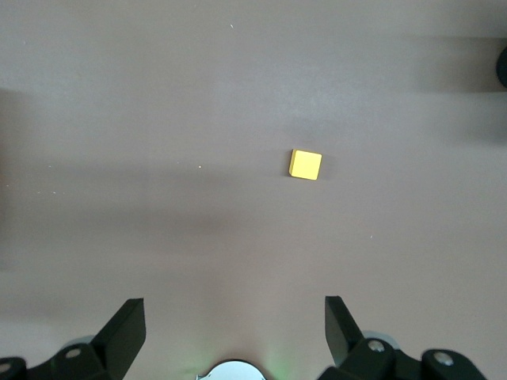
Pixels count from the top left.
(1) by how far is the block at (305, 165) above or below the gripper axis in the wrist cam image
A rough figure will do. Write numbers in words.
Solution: up: fifty-nine millimetres
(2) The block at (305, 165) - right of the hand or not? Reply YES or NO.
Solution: YES
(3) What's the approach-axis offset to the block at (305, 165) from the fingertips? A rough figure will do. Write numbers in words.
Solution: four hundred twenty-eight millimetres
